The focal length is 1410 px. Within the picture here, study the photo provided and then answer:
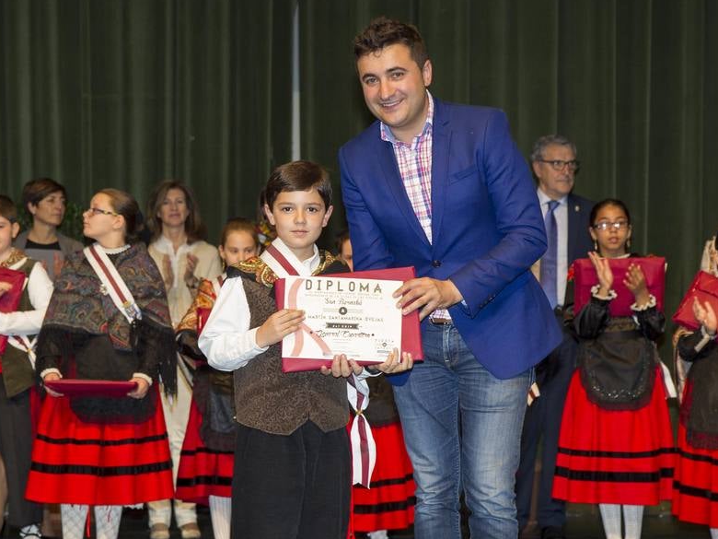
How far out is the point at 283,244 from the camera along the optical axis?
3.89m

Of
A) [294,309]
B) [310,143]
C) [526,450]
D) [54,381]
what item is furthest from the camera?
[310,143]

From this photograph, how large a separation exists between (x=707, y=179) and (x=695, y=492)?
2832 mm

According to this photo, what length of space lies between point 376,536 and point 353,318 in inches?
108

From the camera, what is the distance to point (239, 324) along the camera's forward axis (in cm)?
380

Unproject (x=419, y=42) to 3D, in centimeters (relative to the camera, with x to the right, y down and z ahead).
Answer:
(16, -59, 372)

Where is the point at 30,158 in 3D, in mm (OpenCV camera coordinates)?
(-1934, -653, 8242)

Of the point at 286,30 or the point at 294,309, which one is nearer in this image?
the point at 294,309

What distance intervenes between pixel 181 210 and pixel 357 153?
129 inches

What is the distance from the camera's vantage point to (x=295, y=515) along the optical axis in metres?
3.83

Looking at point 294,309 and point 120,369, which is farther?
point 120,369

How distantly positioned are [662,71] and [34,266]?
162 inches

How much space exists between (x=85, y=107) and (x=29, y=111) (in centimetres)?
33

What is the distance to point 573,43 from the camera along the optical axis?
8.33 m

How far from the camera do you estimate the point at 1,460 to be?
699 centimetres

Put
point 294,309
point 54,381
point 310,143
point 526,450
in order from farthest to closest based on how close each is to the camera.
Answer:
point 310,143 → point 526,450 → point 54,381 → point 294,309

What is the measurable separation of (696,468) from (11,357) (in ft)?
9.63

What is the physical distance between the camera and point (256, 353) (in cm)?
370

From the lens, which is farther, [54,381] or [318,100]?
[318,100]

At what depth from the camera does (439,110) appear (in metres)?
3.79

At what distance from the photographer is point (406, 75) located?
3672 mm

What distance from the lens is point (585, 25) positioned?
831 cm

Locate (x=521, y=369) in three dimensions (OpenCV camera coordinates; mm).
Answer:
(423, 260, 3708)
